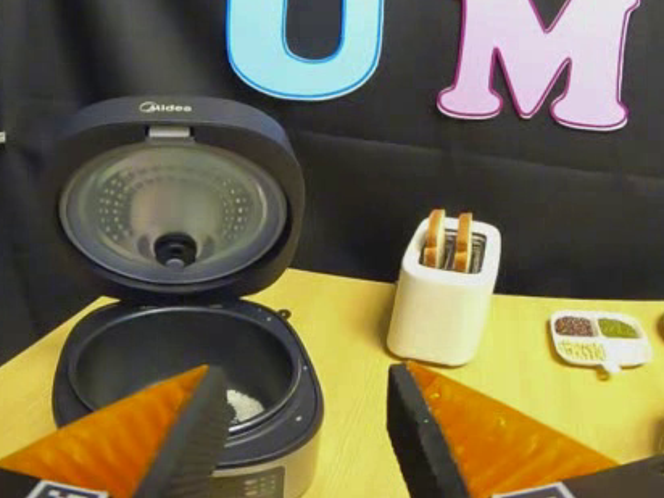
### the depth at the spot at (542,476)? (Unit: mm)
90 mm.

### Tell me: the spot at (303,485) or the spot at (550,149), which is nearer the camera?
The spot at (303,485).

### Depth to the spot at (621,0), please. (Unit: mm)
723 mm.

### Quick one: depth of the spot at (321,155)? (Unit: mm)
958 mm.

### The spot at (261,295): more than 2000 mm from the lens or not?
No.

